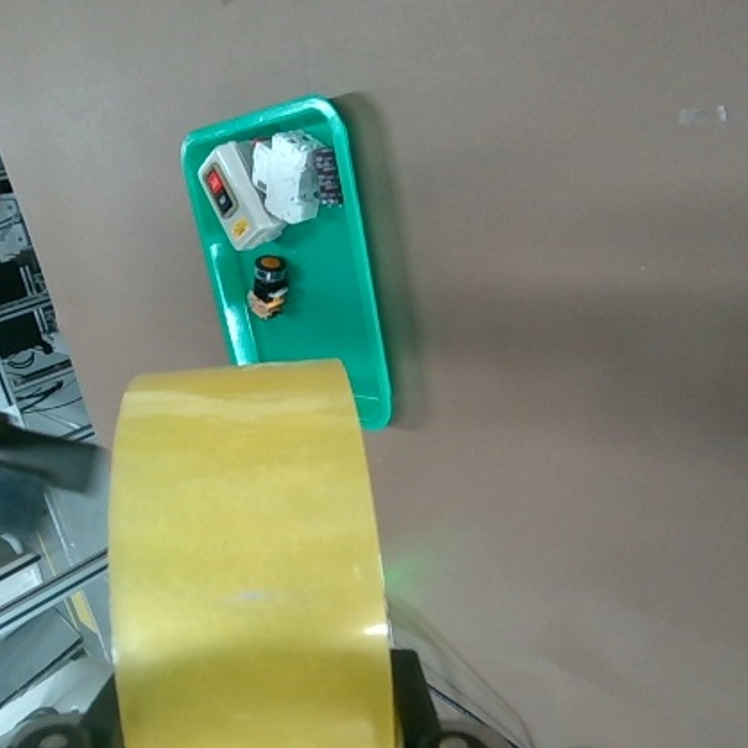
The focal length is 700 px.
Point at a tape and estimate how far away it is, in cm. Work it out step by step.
Pixel: (255, 671)
Edges: (111, 613), (382, 587)
Apparent size = √((382 − 111)² + (613 − 587)²) = 272 px
Actual size ≈ 4.8 cm
Depth = focal length × actual size ÷ apparent size = 700 × 4.8 ÷ 272 = 12.4 cm
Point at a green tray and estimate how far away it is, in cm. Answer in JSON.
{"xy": [330, 321], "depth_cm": 76.3}
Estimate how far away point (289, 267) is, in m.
0.775
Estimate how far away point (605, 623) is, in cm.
66.1
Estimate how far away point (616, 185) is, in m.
0.493
